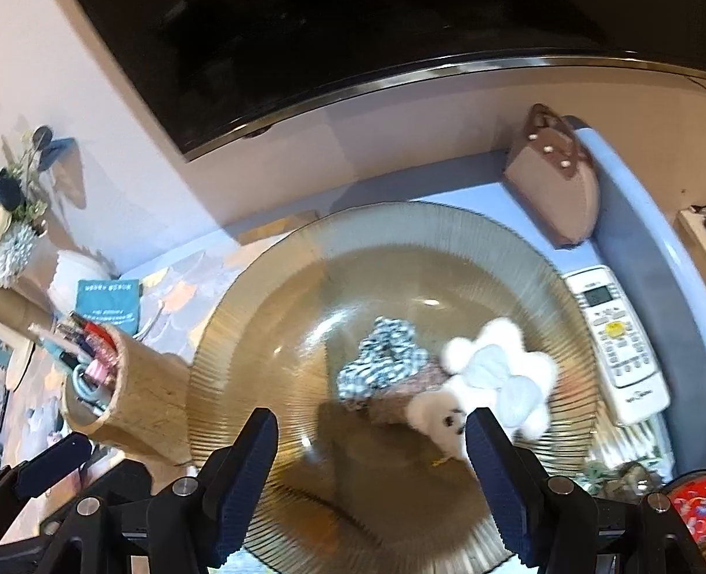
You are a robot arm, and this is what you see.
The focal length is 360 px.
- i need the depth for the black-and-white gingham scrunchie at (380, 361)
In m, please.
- About 0.245m
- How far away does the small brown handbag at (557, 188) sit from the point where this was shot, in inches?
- About 10.1in
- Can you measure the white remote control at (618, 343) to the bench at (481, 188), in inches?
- About 8.2in
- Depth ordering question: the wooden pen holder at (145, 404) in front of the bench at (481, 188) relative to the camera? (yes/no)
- Yes
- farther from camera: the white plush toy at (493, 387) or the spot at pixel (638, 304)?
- The spot at pixel (638, 304)
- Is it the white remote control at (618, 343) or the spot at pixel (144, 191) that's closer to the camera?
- The white remote control at (618, 343)
